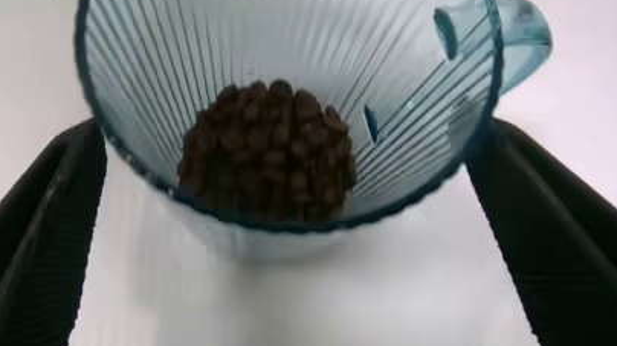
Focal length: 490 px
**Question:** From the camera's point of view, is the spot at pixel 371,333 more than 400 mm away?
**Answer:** no

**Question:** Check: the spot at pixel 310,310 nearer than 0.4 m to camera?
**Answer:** yes

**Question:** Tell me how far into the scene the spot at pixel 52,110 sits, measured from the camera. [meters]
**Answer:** 0.192 m

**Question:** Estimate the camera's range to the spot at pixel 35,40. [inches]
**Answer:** 7.8 in

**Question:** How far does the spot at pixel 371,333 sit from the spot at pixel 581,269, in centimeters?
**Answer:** 11.1 cm

